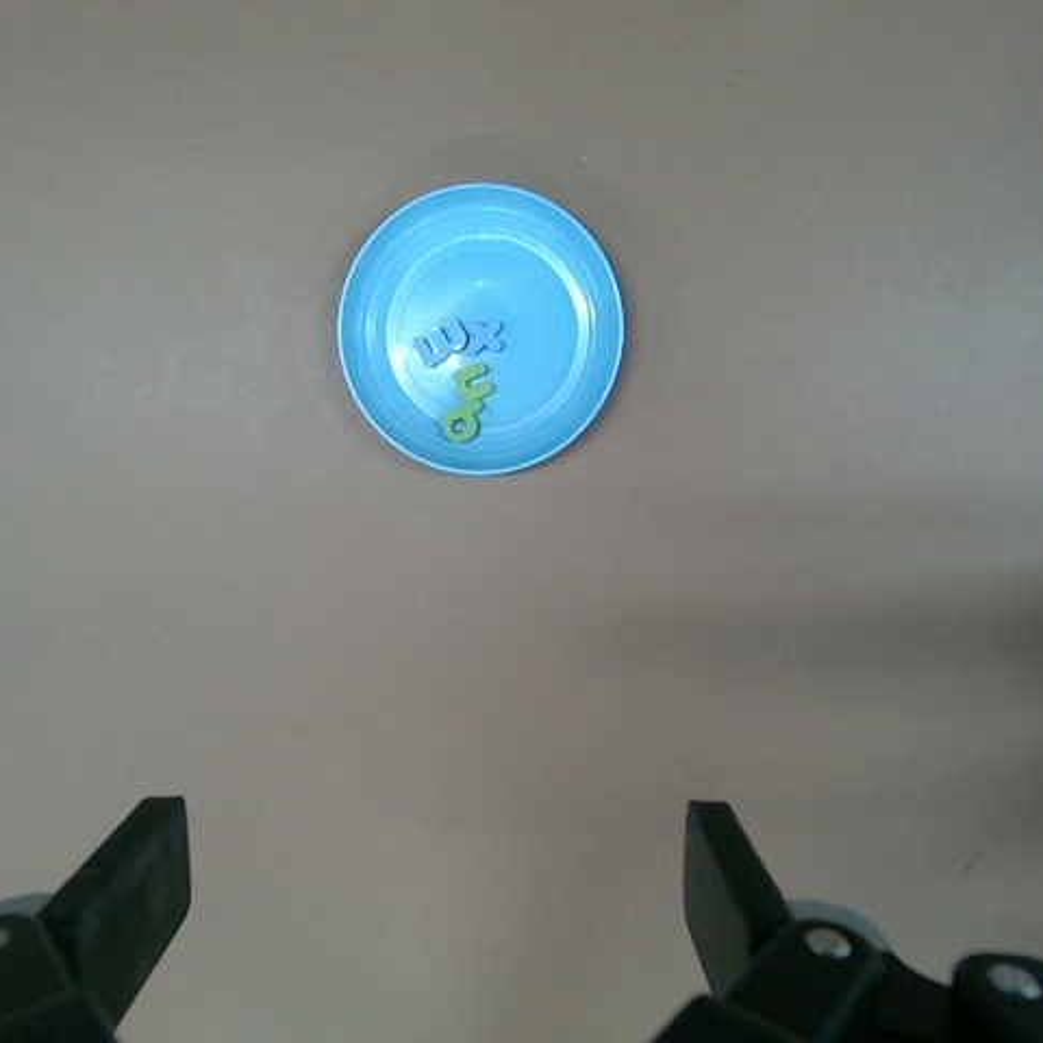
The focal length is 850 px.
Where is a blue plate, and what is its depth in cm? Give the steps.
Location: (479, 316)
Edge pixels: (481, 185), (481, 474)
Apparent size = 474 − 185 = 289 px
Physical size ≈ 19.8 cm
Distance from the camera = focal length × physical size / apparent size = 850 × 19.8 / 289 = 58.2 cm
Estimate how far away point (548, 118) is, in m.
0.59
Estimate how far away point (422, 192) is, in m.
0.60
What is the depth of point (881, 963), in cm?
10.2
